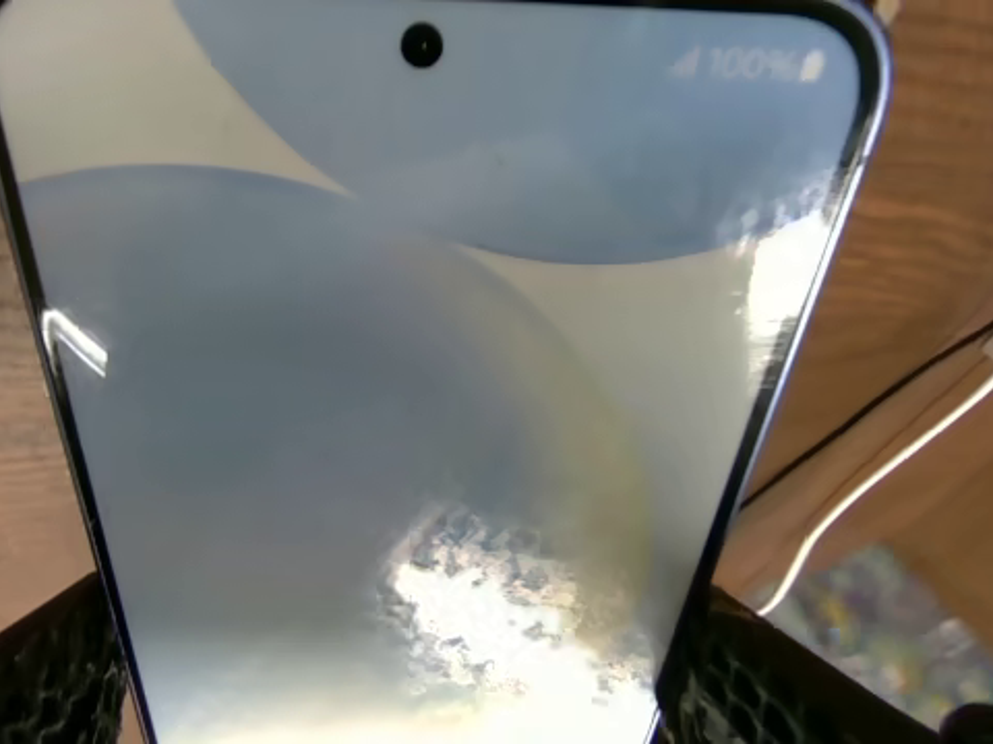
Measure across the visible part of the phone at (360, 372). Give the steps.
True size ≈ 7.4 cm
Opposite edges: (48, 372), (785, 372)
Apparent size = 785 - 48 = 737 px
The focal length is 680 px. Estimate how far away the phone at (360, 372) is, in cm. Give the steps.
Distance from the camera = focal length × true size / apparent size = 680 × 7.4 / 737 = 6.8 cm
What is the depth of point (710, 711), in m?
0.082
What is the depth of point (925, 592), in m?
0.804
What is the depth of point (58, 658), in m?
0.073
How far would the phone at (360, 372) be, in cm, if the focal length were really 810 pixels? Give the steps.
Distance from the camera = focal length × true size / apparent size = 810 × 7.4 / 737 = 8.1 cm
